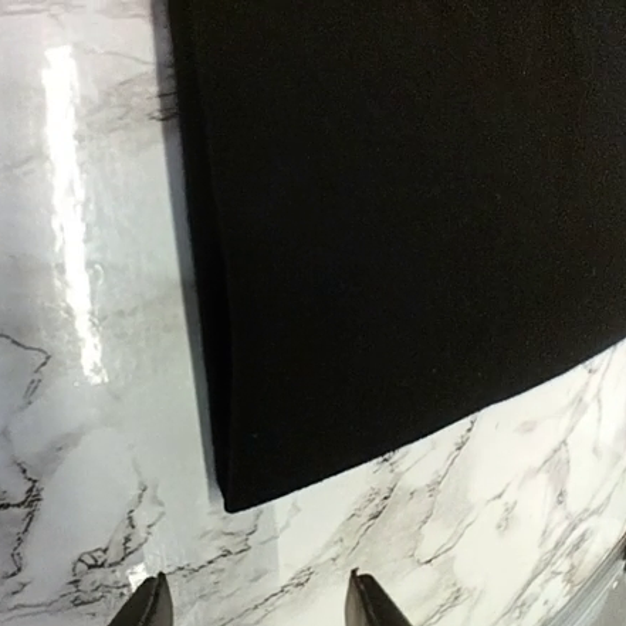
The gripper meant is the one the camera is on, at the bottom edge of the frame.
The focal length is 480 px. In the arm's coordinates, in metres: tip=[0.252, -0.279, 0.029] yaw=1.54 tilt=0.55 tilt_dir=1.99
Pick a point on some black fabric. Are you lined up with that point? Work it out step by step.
Black fabric: at (423, 176)
Going straight down, the gripper lands at: (217, 550)
Gap right in the image ~ 0.061 m
Gap up in the image ~ 0.091 m
Image right, in the arm's axes = (cos(yaw), sin(yaw)) = (cos(1.54), sin(1.54)) = (0.031, 1.000)
Image up, in the arm's axes = (-sin(yaw), cos(yaw)) = (-1.000, 0.031)
Move = gap right * image right + gap up * image up = 0.061 * (0.031, 1.000) + 0.091 * (-1.000, 0.031) = (-0.089, 0.064) m
Goal = tip + move = (0.252, -0.279) + (-0.089, 0.064) = (0.163, -0.215) m
Distance to move = sqrt((-0.089)**2 + 0.064**2) = 0.110 m
Lined up (within 0.02 m)? 0.110 >= 0.02, so no
